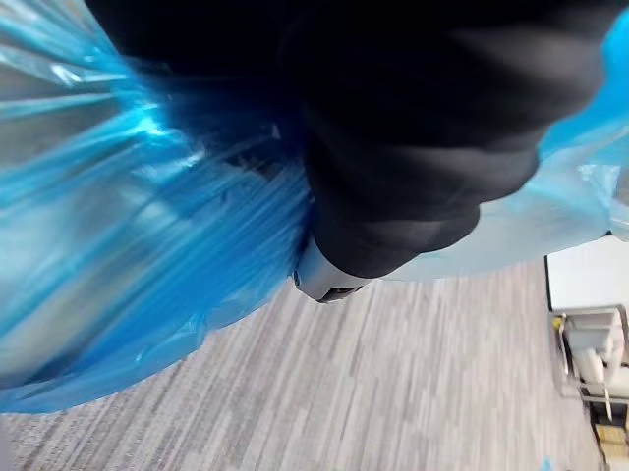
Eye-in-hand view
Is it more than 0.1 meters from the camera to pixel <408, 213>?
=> No
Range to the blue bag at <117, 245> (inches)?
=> The camera is 3.5 inches from the blue bag at <117, 245>.
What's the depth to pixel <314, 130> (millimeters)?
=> About 78 millimeters.
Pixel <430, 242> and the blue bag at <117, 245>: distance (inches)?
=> Just about 3.7 inches.
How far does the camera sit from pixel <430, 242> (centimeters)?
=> That's 8.7 centimeters.
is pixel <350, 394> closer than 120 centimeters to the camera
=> Yes
